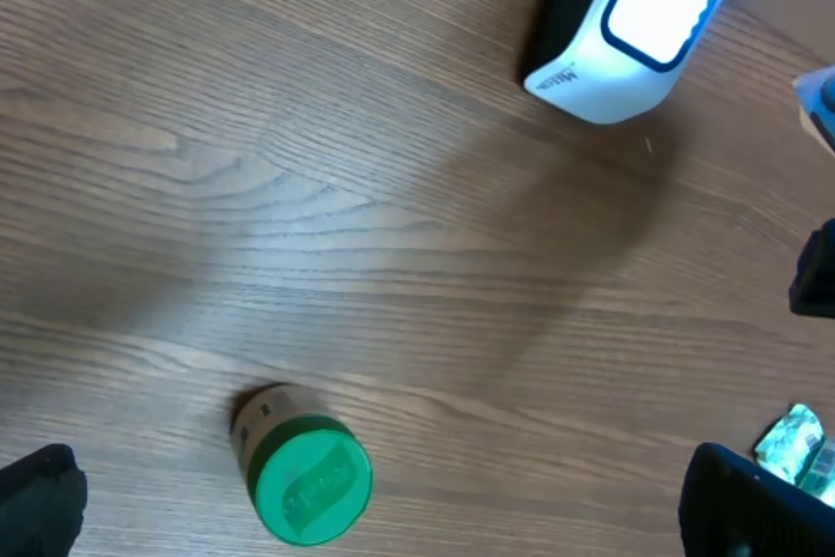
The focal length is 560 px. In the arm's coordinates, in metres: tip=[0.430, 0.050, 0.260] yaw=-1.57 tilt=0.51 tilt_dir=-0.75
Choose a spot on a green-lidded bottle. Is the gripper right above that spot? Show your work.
Green-lidded bottle: pixel (303, 457)
Spot straight below the gripper: (197, 295)
Gap right in the picture ≈ 0.044 m
Gap up in the picture ≈ -0.075 m
Picture right, in the arm's axes = (cos(yaw), sin(yaw)) = (cos(-1.57), sin(-1.57)) = (0.001, -1.000)
Picture up, in the arm's axes = (-sin(yaw), cos(yaw)) = (1.000, 0.001)
Move = gap right × picture right + gap up × picture up = 0.044 × (0.001, -1.000) + (-0.075) × (1.000, 0.001) = (-0.075, -0.044) m
Target = tip + move = (0.430, 0.050) + (-0.075, -0.044) = (0.355, 0.006) m
Distance to move = √((-0.075)² + (-0.044)²) = 0.087 m
Lined up (within 0.02 m)? 0.087 ≥ 0.02, so no
